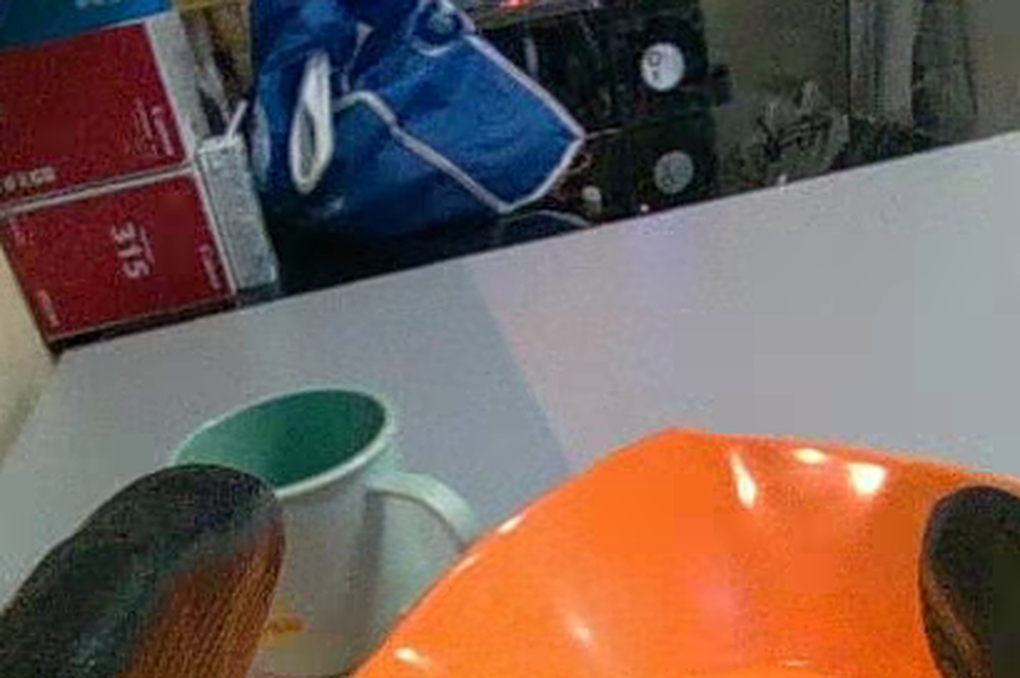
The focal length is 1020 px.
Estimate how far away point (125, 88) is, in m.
0.714
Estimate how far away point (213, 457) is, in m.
0.362
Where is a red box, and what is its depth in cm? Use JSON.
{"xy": [123, 253], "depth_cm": 75.2}
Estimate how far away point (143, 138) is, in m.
0.728
